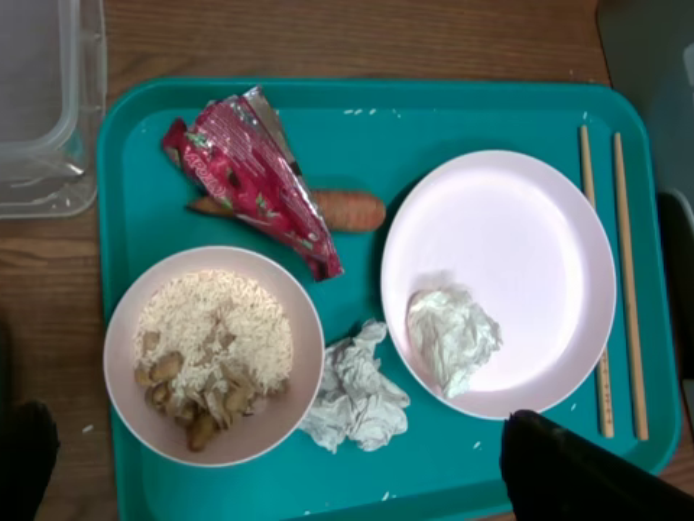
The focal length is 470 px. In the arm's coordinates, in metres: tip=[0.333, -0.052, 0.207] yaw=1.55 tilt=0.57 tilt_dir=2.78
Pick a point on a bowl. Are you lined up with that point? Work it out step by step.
Bowl: at (258, 433)
Spot straight below the gripper: (212, 344)
Error right in the picture ≈ 0.027 m
Error up in the picture ≈ -0.051 m
Picture right, in the arm's axes = (cos(yaw), sin(yaw)) = (cos(1.55), sin(1.55)) = (0.021, 1.000)
Picture up, in the arm's axes = (-sin(yaw), cos(yaw)) = (-1.000, 0.021)
Move = error right × picture right + error up × picture up = 0.027 × (0.021, 1.000) + (-0.051) × (-1.000, 0.021) = (0.052, 0.026) m
Target = tip + move = (0.333, -0.052) + (0.052, 0.026) = (0.385, -0.026) m
Length of the move = √(0.052² + 0.026²) = 0.058 m
Lined up (within 0.02 m)? 0.058 ≥ 0.02, so no
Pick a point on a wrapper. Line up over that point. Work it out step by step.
Wrapper: at (229, 151)
Spot straight below the gripper: (212, 344)
Error right in the picture ≈ 0.008 m
Error up in the picture ≈ 0.114 m
Picture right, in the arm's axes = (cos(yaw), sin(yaw)) = (cos(1.55), sin(1.55)) = (0.021, 1.000)
Picture up, in the arm's axes = (-sin(yaw), cos(yaw)) = (-1.000, 0.021)
Move = error right × picture right + error up × picture up = 0.008 × (0.021, 1.000) + 0.114 × (-1.000, 0.021) = (-0.114, 0.010) m
Target = tip + move = (0.333, -0.052) + (-0.114, 0.010) = (0.219, -0.042) m
Length of the move = √((-0.114)² + 0.010²) = 0.114 m
Already lined up (within 0.02 m)? 0.114 ≥ 0.02, so no
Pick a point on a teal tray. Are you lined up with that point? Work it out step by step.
Teal tray: at (425, 122)
Spot straight below the gripper: (212, 344)
Error right in the picture ≈ 0.153 m
Error up in the picture ≈ 0.155 m
Picture right, in the arm's axes = (cos(yaw), sin(yaw)) = (cos(1.55), sin(1.55)) = (0.021, 1.000)
Picture up, in the arm's axes = (-sin(yaw), cos(yaw)) = (-1.000, 0.021)
Move = error right × picture right + error up × picture up = 0.153 × (0.021, 1.000) + 0.155 × (-1.000, 0.021) = (-0.152, 0.156) m
Target = tip + move = (0.333, -0.052) + (-0.152, 0.156) = (0.181, 0.104) m
Length of the move = √((-0.152)² + 0.156²) = 0.218 m
Lined up (within 0.02 m)? 0.218 ≥ 0.02, so no
